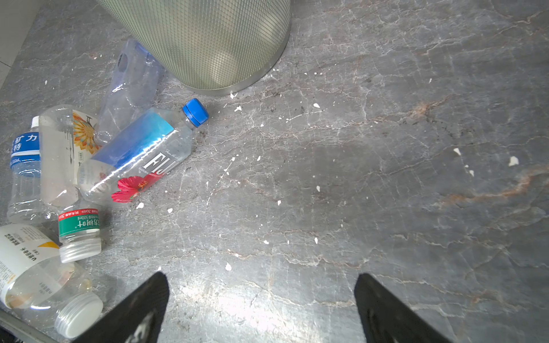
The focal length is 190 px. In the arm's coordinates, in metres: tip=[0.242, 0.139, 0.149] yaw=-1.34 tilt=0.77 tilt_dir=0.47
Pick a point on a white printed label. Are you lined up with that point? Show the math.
White printed label: pixel (37, 249)
Where the gripper would land if lowered straight down: (287, 250)
Gap right in the picture ~ -0.328 m
Gap up in the picture ~ 0.000 m
Picture right, in the arm's axes = (cos(yaw), sin(yaw)) = (cos(-1.34), sin(-1.34)) = (0.229, -0.973)
Picture up, in the arm's axes = (-sin(yaw), cos(yaw)) = (0.973, 0.229)
Move = gap right * picture right + gap up * picture up = -0.328 * (0.229, -0.973) + 0.000 * (0.973, 0.229) = (-0.075, 0.319) m
Goal = tip + move = (0.242, 0.139) + (-0.075, 0.319) = (0.167, 0.458) m
Length of the move = sqrt((-0.075)**2 + 0.319**2) = 0.328 m
Lined up (within 0.02 m)? 0.328 >= 0.02, so no
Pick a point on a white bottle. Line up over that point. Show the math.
White bottle: pixel (67, 144)
Where the gripper would land if lowered straight down: (287, 250)
Gap right in the picture ~ -0.293 m
Gap up in the picture ~ 0.130 m
Picture right, in the arm's axes = (cos(yaw), sin(yaw)) = (cos(-1.34), sin(-1.34)) = (0.229, -0.973)
Picture up, in the arm's axes = (-sin(yaw), cos(yaw)) = (0.973, 0.229)
Move = gap right * picture right + gap up * picture up = -0.293 * (0.229, -0.973) + 0.130 * (0.973, 0.229) = (0.059, 0.315) m
Goal = tip + move = (0.242, 0.139) + (0.059, 0.315) = (0.301, 0.454) m
Length of the move = sqrt(0.059**2 + 0.315**2) = 0.320 m
Lined up before the move (within 0.02 m)? 0.320 >= 0.02, so no
